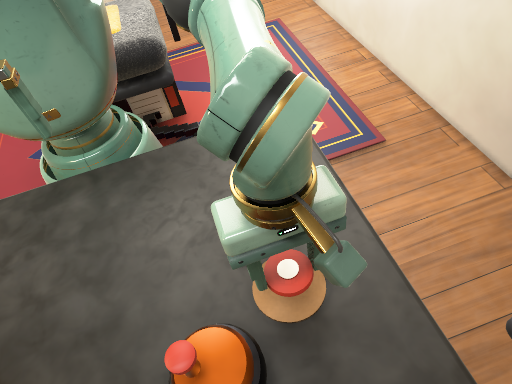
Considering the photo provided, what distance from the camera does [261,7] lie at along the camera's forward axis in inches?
15.18

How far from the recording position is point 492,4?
121.7 centimetres

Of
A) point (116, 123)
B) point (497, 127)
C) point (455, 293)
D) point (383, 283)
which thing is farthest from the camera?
point (497, 127)

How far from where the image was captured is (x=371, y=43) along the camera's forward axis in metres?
2.03

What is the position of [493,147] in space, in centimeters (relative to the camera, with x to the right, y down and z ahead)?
(92.4, -17.3, 142.0)

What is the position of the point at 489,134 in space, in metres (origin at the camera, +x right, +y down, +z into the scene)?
(0.907, -0.223, 1.418)

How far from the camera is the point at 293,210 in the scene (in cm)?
26.9

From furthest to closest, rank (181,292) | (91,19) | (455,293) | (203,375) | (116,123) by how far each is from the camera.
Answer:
(455,293) → (116,123) → (91,19) → (181,292) → (203,375)

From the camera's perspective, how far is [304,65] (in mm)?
2057

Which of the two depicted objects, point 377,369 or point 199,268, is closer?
point 377,369

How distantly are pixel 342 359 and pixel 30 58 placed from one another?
0.71 metres

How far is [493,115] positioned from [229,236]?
4.739ft

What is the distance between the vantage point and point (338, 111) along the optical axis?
5.775 feet

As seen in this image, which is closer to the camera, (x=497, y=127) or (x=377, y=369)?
(x=377, y=369)

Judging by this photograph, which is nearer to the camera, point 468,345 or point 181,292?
point 181,292

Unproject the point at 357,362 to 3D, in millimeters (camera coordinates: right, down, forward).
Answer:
(107, 180, 385)

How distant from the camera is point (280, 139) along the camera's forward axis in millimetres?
209

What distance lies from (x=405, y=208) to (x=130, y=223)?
3.651ft

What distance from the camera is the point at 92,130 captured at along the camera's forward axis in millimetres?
918

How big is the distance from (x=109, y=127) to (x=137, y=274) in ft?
1.92

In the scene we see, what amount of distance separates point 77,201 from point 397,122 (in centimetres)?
147.0

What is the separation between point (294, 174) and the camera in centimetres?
24.8

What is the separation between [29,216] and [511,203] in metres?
1.48
